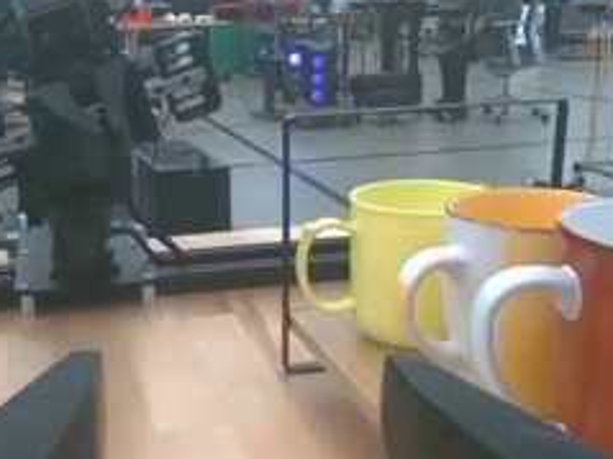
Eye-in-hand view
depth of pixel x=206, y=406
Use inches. 21.6
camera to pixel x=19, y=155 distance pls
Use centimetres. 54.4
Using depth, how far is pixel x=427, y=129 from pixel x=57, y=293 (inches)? 179.1
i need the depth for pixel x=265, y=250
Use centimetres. 82.7
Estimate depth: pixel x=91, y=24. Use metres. 0.550
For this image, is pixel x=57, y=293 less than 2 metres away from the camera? Yep.
